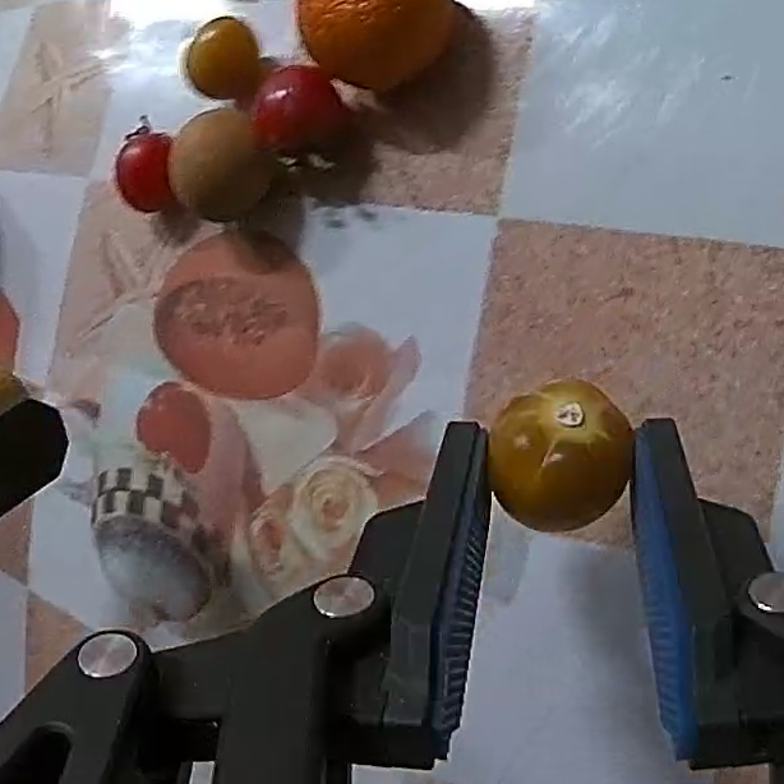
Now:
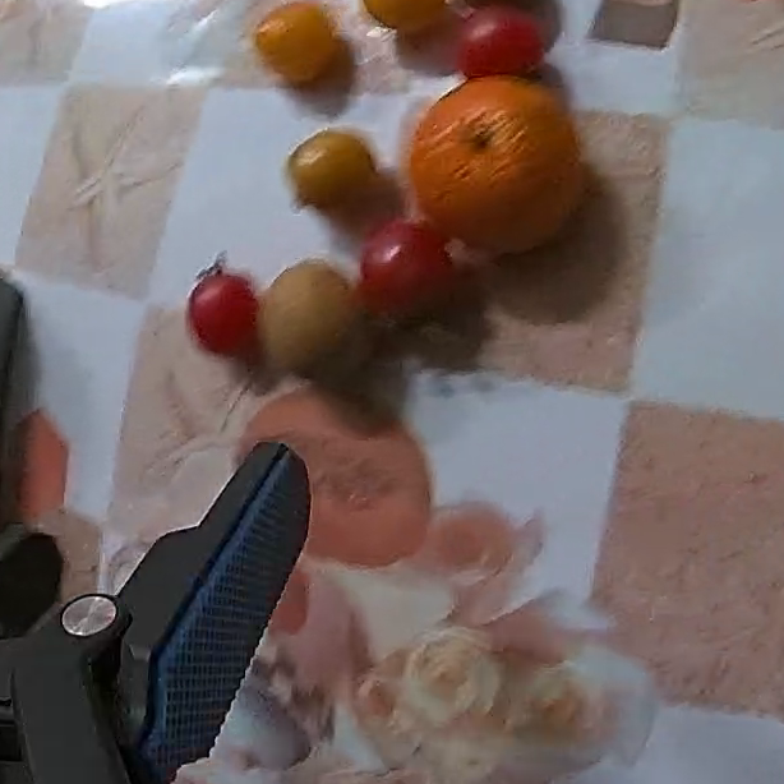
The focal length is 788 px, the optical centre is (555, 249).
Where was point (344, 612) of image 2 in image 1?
[241, 446]
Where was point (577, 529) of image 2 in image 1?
[449, 349]
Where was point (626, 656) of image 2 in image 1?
hidden
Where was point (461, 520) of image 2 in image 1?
[344, 347]
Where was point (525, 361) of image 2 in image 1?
[405, 190]
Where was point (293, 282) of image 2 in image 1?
[195, 130]
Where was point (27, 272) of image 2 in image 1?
out of view
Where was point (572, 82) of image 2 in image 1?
out of view
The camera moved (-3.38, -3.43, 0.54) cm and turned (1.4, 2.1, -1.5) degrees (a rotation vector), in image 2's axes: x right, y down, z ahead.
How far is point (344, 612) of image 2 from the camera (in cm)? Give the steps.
Match in image 1: (241, 446)
Lens distortion: too large to triangulate
Depth by eye ≈ 16.3 cm
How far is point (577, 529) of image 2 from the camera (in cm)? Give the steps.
Match in image 1: (449, 349)
Lens distortion: too large to triangulate
Depth by eye ≈ 15.8 cm
